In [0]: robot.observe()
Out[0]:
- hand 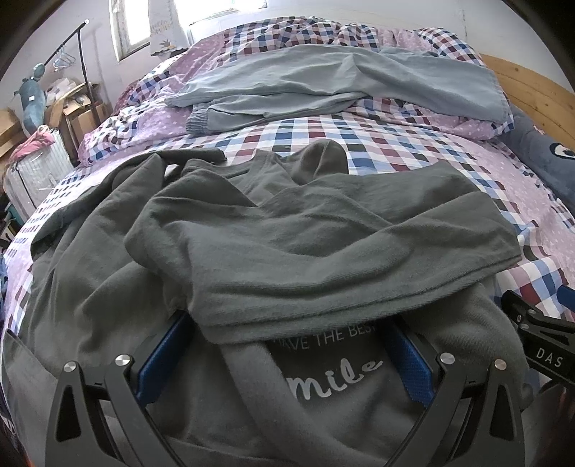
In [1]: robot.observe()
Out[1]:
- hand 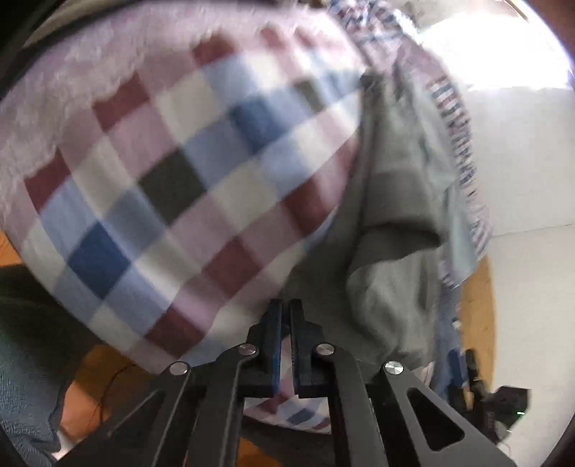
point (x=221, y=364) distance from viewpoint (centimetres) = 6.7
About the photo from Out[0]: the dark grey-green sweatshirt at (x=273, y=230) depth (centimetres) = 13.7
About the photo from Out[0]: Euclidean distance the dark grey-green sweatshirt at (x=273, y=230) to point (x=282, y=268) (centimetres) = 4.5
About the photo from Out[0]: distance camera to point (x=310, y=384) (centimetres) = 7.9
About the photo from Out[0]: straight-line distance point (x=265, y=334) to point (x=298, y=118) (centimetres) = 44.3
